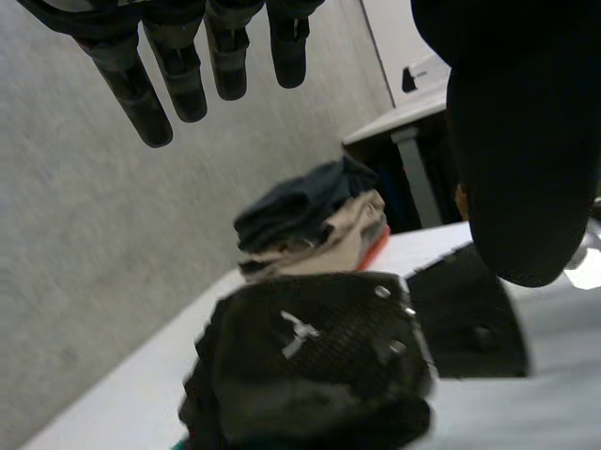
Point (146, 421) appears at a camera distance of 0.48 metres.
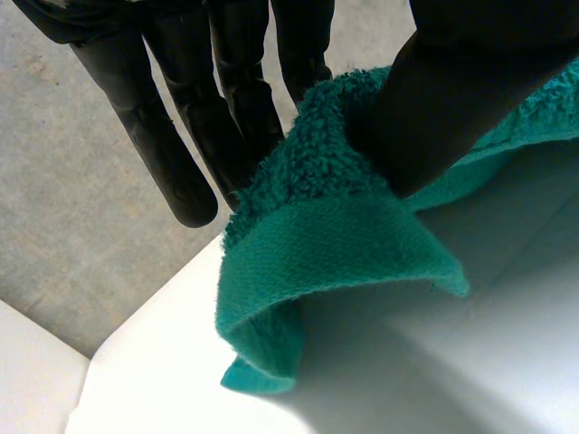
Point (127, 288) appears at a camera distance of 0.68 metres.
